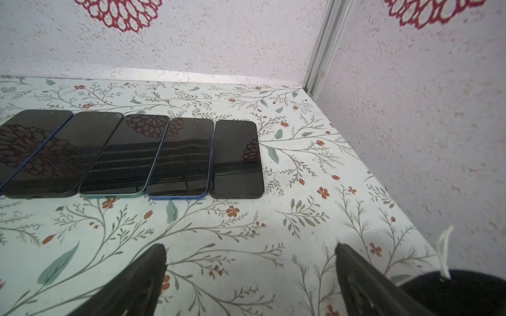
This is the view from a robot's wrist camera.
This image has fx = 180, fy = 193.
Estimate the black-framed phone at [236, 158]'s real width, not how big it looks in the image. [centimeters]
7.0

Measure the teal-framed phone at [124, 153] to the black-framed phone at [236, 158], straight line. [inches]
6.0

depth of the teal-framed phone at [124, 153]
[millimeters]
240

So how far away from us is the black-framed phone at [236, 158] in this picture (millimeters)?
261

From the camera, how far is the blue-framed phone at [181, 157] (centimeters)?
24.9

